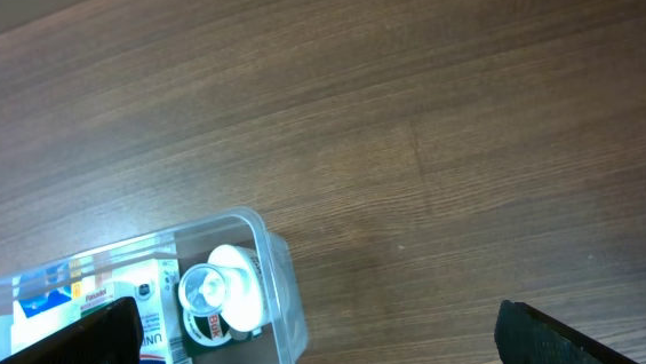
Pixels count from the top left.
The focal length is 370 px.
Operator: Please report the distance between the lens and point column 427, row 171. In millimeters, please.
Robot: 339
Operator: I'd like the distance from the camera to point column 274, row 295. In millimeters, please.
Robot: 251
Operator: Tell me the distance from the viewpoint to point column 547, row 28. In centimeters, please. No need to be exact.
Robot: 35
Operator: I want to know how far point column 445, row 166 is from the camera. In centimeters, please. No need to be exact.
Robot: 34
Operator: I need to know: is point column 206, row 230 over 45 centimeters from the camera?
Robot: No.
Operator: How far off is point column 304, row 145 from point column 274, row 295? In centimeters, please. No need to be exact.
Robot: 16
